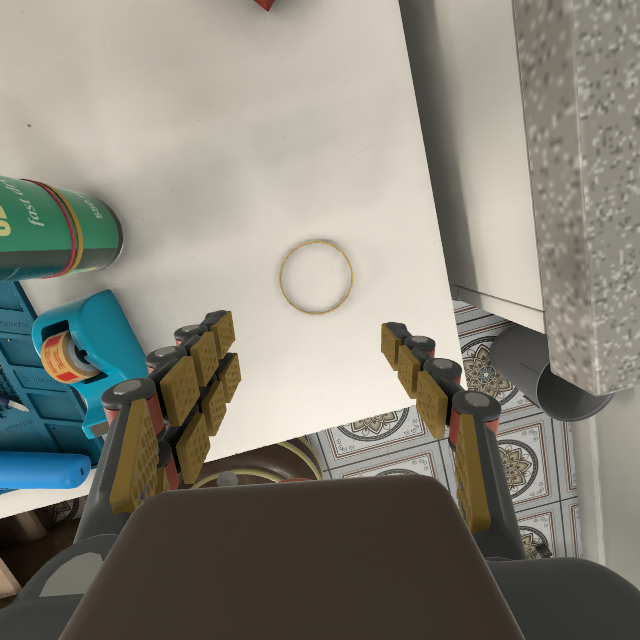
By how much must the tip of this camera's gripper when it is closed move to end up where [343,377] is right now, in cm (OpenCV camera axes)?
(3.0, 4.1, 14.9)

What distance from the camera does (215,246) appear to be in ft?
0.920

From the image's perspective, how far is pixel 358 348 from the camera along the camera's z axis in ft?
1.016

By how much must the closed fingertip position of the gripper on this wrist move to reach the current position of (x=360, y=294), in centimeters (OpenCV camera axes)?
(4.4, -4.2, 12.8)

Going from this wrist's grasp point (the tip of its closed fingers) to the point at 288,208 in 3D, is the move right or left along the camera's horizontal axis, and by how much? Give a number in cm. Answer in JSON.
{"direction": "left", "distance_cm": 2.2}

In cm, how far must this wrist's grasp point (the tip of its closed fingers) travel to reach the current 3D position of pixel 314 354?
14.3

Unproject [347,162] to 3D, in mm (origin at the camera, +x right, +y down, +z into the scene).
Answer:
(24, -136, 267)

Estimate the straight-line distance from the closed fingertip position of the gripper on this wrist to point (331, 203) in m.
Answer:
0.163

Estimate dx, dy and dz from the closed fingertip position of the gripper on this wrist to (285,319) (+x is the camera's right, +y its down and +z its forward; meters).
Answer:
(-0.028, -0.019, 0.132)

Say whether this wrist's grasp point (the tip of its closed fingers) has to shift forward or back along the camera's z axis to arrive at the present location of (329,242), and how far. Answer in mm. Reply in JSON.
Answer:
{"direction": "forward", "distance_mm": 115}

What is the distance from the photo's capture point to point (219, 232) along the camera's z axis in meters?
0.278

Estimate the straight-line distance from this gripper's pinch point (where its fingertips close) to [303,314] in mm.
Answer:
134

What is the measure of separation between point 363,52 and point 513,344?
1.016 meters

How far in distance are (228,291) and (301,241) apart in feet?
0.271

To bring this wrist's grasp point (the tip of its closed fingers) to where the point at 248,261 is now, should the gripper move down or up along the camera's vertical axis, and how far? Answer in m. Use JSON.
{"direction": "up", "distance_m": 0.072}

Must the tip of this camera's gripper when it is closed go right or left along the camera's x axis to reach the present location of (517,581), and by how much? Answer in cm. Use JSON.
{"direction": "right", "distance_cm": 3.1}

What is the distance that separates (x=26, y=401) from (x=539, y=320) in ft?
1.525

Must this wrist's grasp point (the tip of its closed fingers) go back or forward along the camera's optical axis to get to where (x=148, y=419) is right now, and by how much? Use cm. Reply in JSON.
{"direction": "back", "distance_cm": 7.8}

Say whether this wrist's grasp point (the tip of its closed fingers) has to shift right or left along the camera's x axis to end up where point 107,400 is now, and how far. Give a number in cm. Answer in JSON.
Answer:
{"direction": "left", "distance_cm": 5.7}

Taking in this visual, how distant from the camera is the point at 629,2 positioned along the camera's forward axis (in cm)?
14.5
